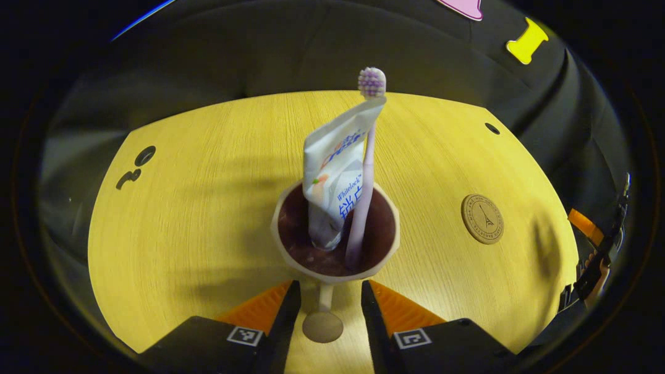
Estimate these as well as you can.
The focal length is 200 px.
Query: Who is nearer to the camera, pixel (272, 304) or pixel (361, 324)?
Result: Pixel (272, 304)
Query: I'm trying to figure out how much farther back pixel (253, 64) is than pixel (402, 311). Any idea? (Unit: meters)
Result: Approx. 0.169 m
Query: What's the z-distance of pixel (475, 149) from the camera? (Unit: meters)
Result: Approx. 0.330 m
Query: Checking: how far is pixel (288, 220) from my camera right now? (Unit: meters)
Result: Approx. 0.120 m
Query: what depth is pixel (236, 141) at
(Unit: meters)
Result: Approx. 0.278 m
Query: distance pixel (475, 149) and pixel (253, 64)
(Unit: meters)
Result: Approx. 0.460 m
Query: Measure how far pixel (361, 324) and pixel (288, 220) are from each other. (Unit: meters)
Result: Approx. 0.144 m
